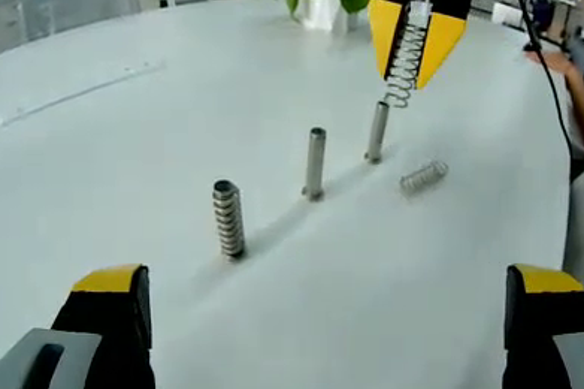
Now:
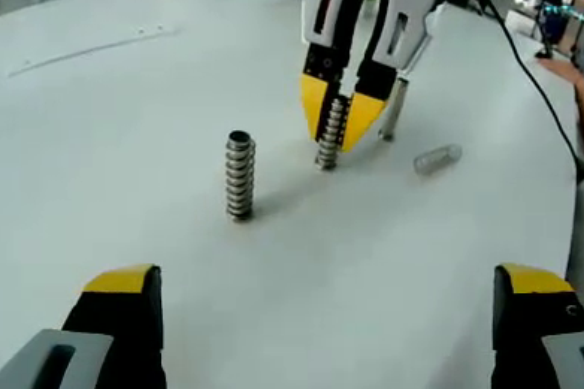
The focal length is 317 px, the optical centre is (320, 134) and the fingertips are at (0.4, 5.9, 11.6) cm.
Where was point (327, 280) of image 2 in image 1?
[322, 309]
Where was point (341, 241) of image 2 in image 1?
[334, 270]
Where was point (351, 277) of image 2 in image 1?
[344, 304]
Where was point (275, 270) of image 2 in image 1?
[271, 303]
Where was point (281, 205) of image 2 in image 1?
[274, 240]
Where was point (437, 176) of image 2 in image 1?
[425, 194]
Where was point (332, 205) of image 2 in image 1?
[324, 235]
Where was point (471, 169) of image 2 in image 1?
[461, 183]
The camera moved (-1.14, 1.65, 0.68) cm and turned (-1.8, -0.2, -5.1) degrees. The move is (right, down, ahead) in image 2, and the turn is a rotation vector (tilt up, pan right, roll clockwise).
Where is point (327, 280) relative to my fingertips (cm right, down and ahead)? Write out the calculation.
In image 1: (322, 309)
Lens distortion: too large to triangulate
Depth ≈ 15.9 cm
Right of the camera ≈ 0.4 cm
Down from the camera ≈ 7.9 cm
Offset = (right, down, depth) - fingertips = (0.4, 7.9, 15.9) - (0.4, 5.9, 11.6) = (0.0, 2.0, 4.3) cm
Would closing now pinch that exact spot? no
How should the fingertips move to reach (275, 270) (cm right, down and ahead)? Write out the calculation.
In image 1: (271, 303)
Lens distortion: too large to triangulate
Depth ≈ 15.9 cm
Right of the camera ≈ -2.4 cm
Down from the camera ≈ 7.3 cm
Offset = (right, down, depth) - fingertips = (-2.4, 7.3, 15.9) - (0.4, 5.9, 11.6) = (-2.8, 1.4, 4.3) cm
Would closing now pinch that exact spot? no
